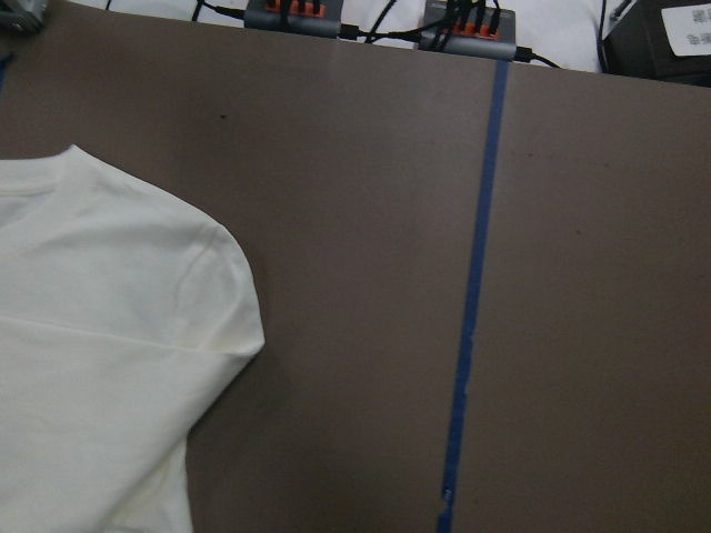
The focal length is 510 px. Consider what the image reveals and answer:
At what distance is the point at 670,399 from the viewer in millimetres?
380

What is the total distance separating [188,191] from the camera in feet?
1.313

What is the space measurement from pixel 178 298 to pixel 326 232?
0.122 metres

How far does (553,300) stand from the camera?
391 millimetres

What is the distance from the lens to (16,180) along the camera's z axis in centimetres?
39.8

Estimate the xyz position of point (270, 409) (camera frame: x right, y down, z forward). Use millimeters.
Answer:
(-63, 106, 376)

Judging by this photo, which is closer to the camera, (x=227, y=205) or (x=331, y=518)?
(x=331, y=518)

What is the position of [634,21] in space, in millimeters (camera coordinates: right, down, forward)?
(262, -230, 482)

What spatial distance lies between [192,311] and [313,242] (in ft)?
0.343

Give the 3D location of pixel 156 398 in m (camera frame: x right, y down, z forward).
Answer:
(-0.147, 0.097, 0.375)

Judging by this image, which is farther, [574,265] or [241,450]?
[574,265]

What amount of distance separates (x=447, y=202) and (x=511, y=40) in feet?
0.701

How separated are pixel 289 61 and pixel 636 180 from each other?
0.293m

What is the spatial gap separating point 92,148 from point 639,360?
17.75 inches

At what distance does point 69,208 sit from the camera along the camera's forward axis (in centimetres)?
39.6

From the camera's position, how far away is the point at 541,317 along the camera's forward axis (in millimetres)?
389

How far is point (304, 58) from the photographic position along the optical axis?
0.418m

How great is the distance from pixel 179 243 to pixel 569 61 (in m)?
0.428

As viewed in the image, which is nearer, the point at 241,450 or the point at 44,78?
the point at 241,450

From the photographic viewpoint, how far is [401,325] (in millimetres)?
386

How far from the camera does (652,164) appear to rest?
408 mm
